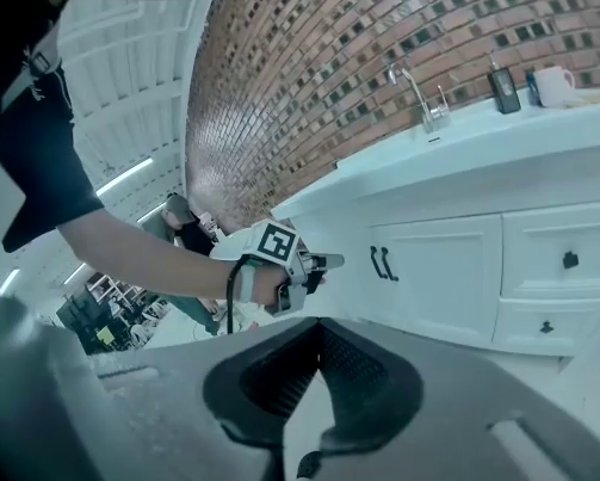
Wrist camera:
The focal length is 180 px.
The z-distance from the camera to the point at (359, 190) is 34.8 cm.
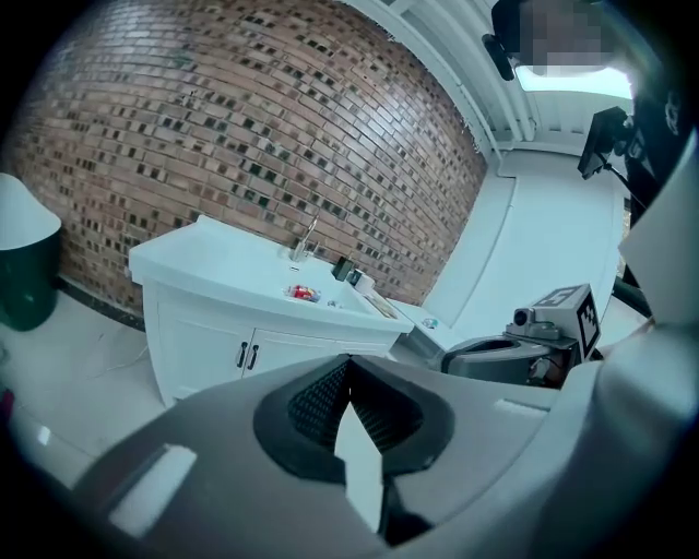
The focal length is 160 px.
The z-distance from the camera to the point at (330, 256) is 97.8 cm.
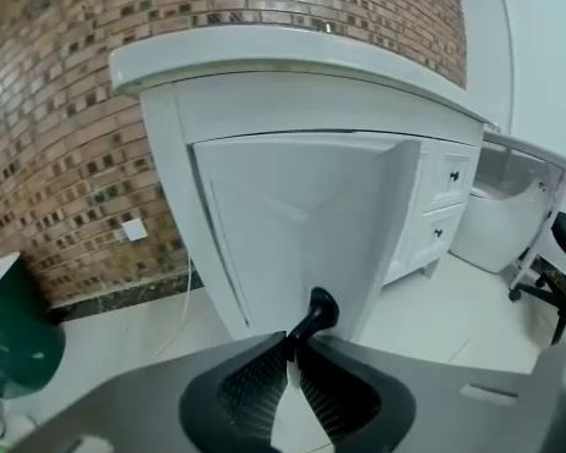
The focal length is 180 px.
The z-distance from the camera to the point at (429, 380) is 3.9 cm.
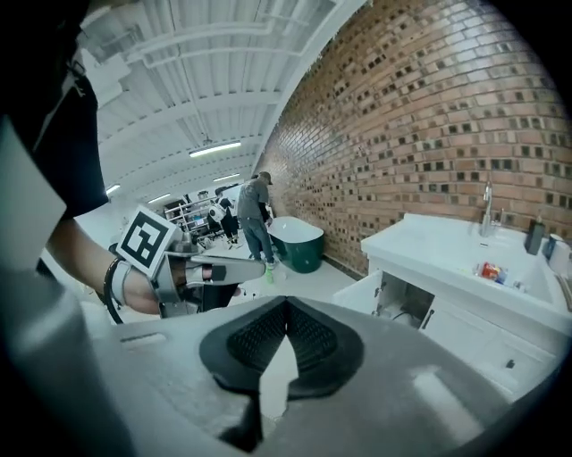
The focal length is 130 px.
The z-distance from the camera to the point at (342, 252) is 157.3 cm.
